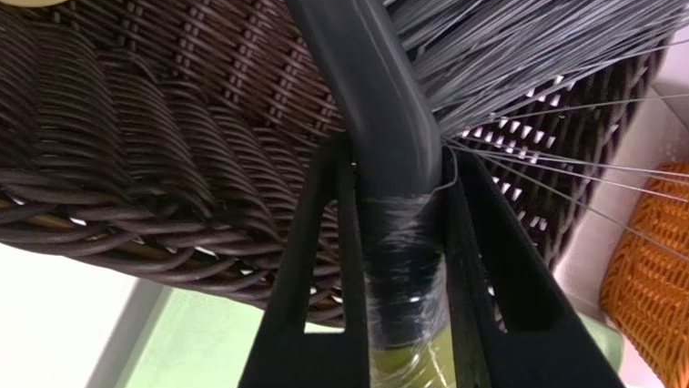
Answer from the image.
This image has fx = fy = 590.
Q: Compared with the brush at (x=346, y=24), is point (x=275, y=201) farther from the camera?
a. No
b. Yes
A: b
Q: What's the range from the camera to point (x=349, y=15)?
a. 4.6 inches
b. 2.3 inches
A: a
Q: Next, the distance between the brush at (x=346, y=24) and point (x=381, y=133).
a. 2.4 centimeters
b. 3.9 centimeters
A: a
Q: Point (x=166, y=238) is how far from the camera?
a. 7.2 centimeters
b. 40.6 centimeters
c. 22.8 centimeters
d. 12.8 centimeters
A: d
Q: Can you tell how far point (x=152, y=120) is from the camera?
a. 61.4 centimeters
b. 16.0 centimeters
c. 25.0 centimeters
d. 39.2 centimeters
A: b
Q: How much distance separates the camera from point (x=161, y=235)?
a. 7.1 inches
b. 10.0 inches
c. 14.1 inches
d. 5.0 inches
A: d
